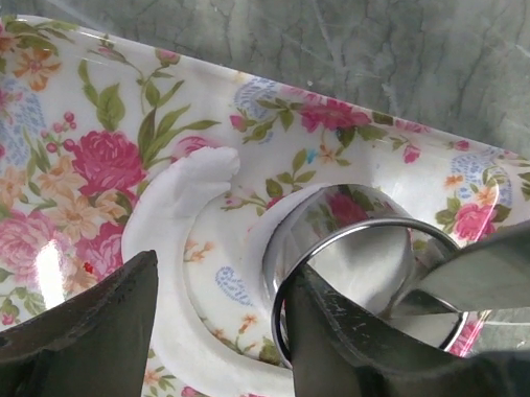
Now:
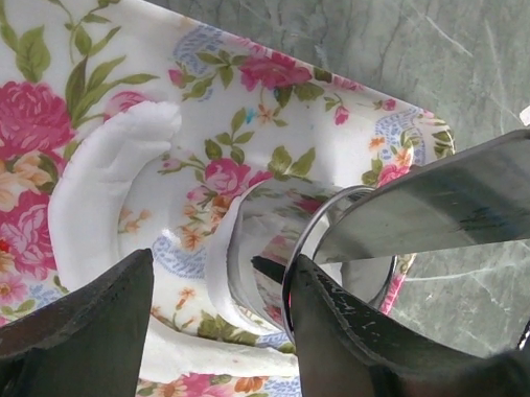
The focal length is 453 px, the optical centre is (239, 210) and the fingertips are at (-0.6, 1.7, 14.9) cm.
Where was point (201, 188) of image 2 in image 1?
[261, 223]
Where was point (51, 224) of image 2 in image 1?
[125, 250]
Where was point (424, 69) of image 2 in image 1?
[514, 101]
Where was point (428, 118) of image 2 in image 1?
[511, 159]
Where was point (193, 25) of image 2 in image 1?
[247, 79]
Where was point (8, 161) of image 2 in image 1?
[91, 197]
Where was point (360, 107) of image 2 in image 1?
[430, 147]
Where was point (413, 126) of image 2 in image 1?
[495, 166]
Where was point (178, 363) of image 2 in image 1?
[237, 383]
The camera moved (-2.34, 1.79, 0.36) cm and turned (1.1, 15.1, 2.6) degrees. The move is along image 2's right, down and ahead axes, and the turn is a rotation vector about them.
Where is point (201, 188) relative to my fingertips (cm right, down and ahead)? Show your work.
In image 1: (261, 223)
Lens distortion: small
With the camera's turn undone = (261, 223) rotated by (-1.1, -15.1, -2.6) degrees = (141, 234)
Disparity in x = 141 - 201 = -60 px
Pixels from centre = 141 - 239 = -98 px
Depth = (focal length * move right - pixels from centre * move ahead) / disparity = (453 * (-2.34) - (-98) * 0.36) / (-60) = (-1060.02 - (-35.28)) / (-60) = -1024.74 / (-60) = 17.1 cm
Right of the camera = (x - centre x) * depth / focal length = (201 - 239) * 17.1 / 453 = -1.4 cm
Down from the camera = (y - centre y) * depth / focal length = (188 - 210) * 17.1 / 453 = -0.8 cm
From the fingertips = (right, down, depth) - fingertips = (-1.4, -0.8, 17.1) - (-0.6, 1.7, 14.9) = (-0.8, -2.5, 2.2) cm
If I closed now, would that point be between the fingertips? no
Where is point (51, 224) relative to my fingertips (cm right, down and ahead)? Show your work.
In image 1: (125, 250)
Lens distortion: small
With the camera's turn undone = (125, 250) rotated by (-1.1, -15.1, -2.6) degrees = (-12, 272)
Disparity in x = -12 - 51 = -63 px
Pixels from centre = -12 - 239 = -251 px
Depth = (focal length * move right - pixels from centre * move ahead) / disparity = (453 * (-2.34) - (-251) * 0.36) / (-63) = (-1060.02 - (-90.36)) / (-63) = -969.66 / (-63) = 15.4 cm
Right of the camera = (x - centre x) * depth / focal length = (51 - 239) * 15.4 / 453 = -6.4 cm
Down from the camera = (y - centre y) * depth / focal length = (224 - 210) * 15.4 / 453 = 0.5 cm
From the fingertips = (right, down, depth) - fingertips = (-6.4, 0.5, 15.4) - (-0.6, 1.7, 14.9) = (-5.8, -1.2, 0.5) cm
If I closed now, would that point be between the fingertips? no
